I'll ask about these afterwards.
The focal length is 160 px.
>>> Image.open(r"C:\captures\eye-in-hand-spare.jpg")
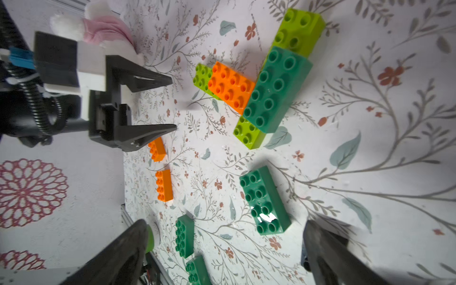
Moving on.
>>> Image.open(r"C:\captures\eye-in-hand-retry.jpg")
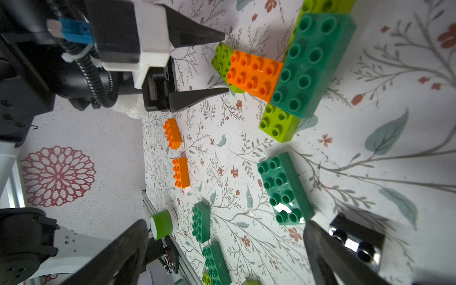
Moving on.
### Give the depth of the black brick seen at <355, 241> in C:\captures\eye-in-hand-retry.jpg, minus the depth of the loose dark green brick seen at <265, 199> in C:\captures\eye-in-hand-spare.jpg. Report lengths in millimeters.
-52

